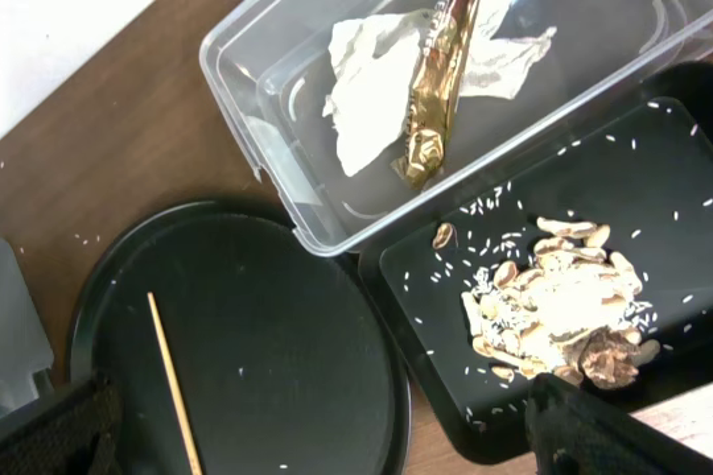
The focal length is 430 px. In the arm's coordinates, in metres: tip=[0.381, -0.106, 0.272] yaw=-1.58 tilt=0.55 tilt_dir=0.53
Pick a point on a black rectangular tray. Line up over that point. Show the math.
Black rectangular tray: pixel (639, 157)
Spot straight below the gripper: (422, 290)
Offset right in the picture ≈ 0.157 m
Offset up in the picture ≈ 0.102 m
Picture right, in the arm's axes = (cos(yaw), sin(yaw)) = (cos(-1.58), sin(-1.58)) = (-0.009, -1.000)
Picture up, in the arm's axes = (-sin(yaw), cos(yaw)) = (1.000, -0.009)
Move = offset right * picture right + offset up * picture up = 0.157 * (-0.009, -1.000) + 0.102 * (1.000, -0.009) = (0.101, -0.158) m
New position = tip + move = (0.381, -0.106) + (0.101, -0.158) = (0.482, -0.264) m
Length of the move = sqrt(0.101^2 + (-0.158)^2) = 0.188 m
Lined up to begin with (within 0.02 m)? 0.188 >= 0.02, so no
